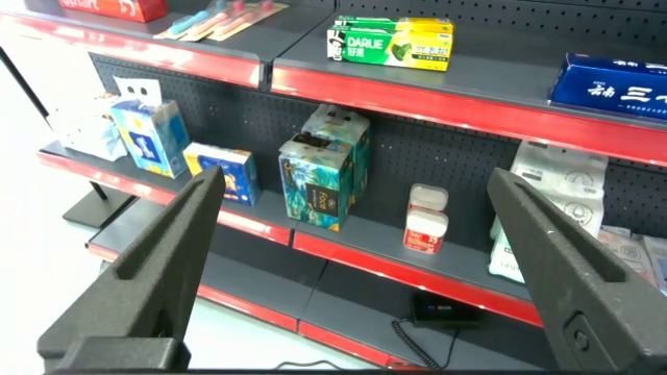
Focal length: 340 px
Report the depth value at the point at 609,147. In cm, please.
41.9

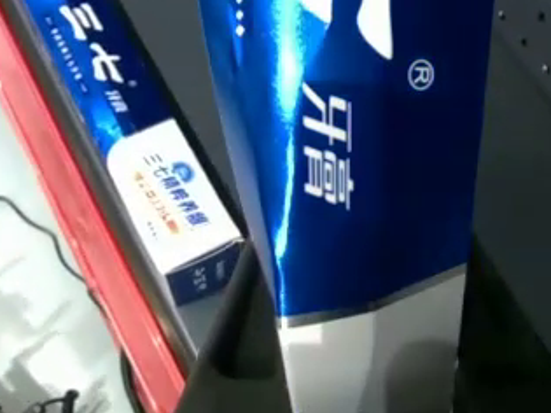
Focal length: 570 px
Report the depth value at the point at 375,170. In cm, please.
6.4

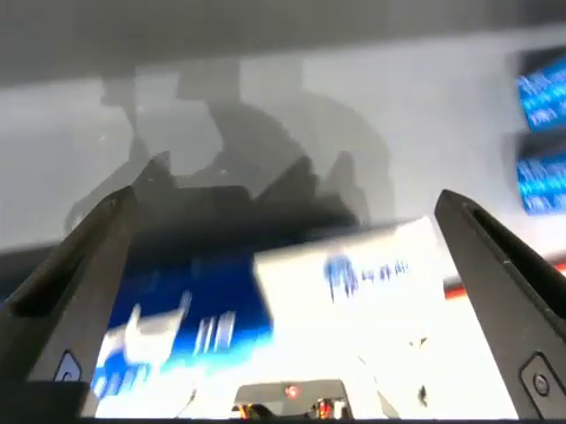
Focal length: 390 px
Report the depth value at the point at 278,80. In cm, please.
19.9

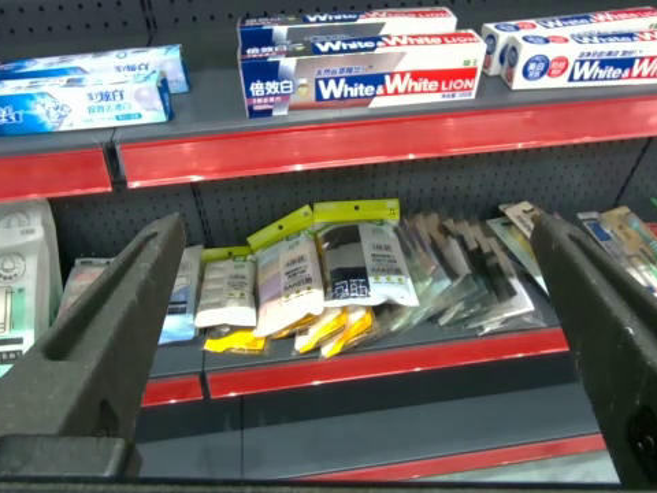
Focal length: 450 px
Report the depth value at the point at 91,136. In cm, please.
41.3

